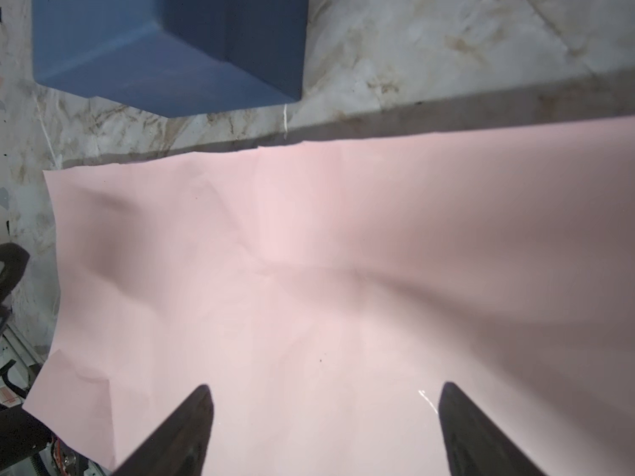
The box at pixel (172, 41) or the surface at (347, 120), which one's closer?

the box at pixel (172, 41)

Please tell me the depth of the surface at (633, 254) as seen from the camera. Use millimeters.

86 millimeters

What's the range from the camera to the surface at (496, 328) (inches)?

4.2 inches

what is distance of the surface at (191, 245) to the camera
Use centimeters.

20.8 centimeters

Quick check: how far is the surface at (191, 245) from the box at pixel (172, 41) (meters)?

0.135 meters

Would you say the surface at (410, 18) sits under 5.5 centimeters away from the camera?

no

